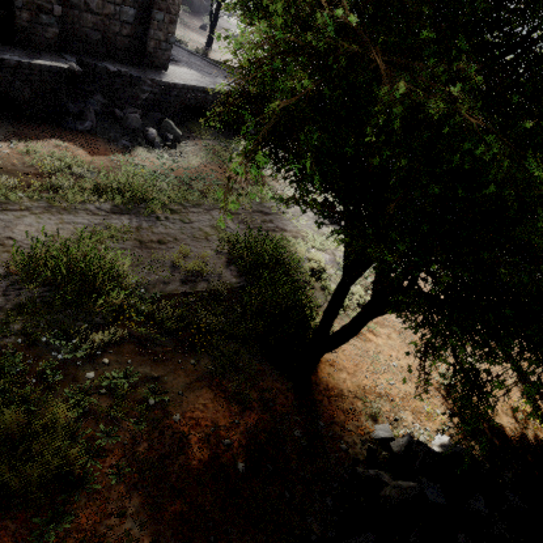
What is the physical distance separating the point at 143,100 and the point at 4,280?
34.0ft

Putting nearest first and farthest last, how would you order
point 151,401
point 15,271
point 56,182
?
point 151,401
point 15,271
point 56,182

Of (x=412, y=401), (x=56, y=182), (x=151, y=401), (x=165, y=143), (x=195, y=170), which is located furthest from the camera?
(x=165, y=143)

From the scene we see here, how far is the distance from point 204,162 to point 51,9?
621 cm

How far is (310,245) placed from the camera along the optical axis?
474 inches

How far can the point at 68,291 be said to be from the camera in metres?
6.76

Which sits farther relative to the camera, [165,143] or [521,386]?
[165,143]

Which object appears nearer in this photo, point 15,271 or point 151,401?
point 151,401

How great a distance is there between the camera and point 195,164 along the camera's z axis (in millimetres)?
14343

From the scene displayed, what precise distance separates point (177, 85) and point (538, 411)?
15.4 meters

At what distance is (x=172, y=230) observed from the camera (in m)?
9.98

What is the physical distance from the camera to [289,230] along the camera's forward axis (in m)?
12.5

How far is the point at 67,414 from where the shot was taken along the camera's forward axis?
17.1 feet

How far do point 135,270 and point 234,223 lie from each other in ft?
12.9

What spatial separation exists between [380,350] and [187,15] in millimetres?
47951

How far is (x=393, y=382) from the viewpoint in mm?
8205

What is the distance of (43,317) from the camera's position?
21.1 ft

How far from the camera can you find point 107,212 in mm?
9598

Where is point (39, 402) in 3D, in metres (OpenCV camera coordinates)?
(-2.84, 1.61, 5.39)

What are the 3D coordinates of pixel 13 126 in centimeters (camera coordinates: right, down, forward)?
(-694, -396, 1162)

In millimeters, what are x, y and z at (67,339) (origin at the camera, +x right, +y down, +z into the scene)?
(-2966, 989, 6347)

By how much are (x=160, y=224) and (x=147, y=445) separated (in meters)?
5.76

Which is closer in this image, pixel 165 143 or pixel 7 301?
pixel 7 301
